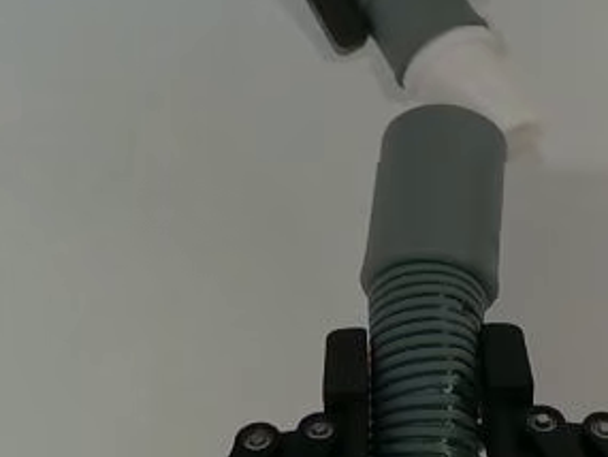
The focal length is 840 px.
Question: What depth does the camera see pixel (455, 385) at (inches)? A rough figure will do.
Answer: around 6 in

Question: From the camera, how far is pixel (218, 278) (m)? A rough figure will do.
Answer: around 0.23 m

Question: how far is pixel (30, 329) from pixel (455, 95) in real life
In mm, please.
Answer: around 132 mm

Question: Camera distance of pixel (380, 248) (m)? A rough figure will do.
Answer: around 0.17 m

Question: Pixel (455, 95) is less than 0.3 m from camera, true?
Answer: yep

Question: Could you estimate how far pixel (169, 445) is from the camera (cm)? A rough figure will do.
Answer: around 21 cm

